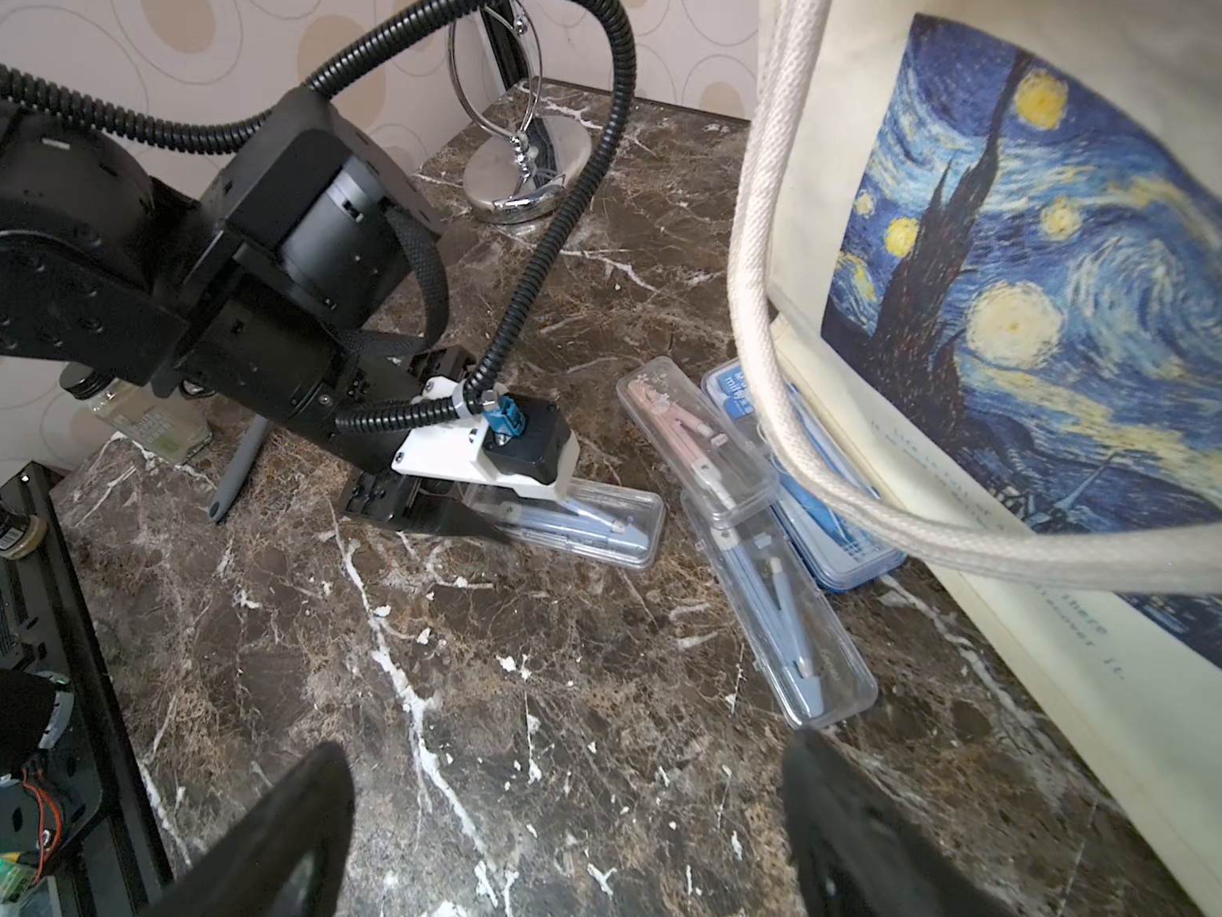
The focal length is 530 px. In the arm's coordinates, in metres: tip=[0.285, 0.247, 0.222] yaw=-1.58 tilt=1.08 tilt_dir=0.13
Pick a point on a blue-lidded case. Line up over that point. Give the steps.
Blue-lidded case: pixel (845, 559)
Where the gripper would land: (675, 818)
Error right in the image ~ 0.104 m
Error up in the image ~ 0.109 m
Image right, in the arm's axes = (cos(yaw), sin(yaw)) = (cos(-1.58), sin(-1.58)) = (-0.009, -1.000)
Image up, in the arm's axes = (-sin(yaw), cos(yaw)) = (1.000, -0.009)
Move = error right * image right + error up * image up = 0.104 * (-0.009, -1.000) + 0.109 * (1.000, -0.009) = (0.108, -0.105) m
Goal = tip + move = (0.285, 0.247) + (0.108, -0.105) = (0.393, 0.142) m
Distance to move = sqrt(0.108**2 + (-0.105)**2) = 0.151 m
Lined up already (within 0.02 m)? 0.151 >= 0.02, so no
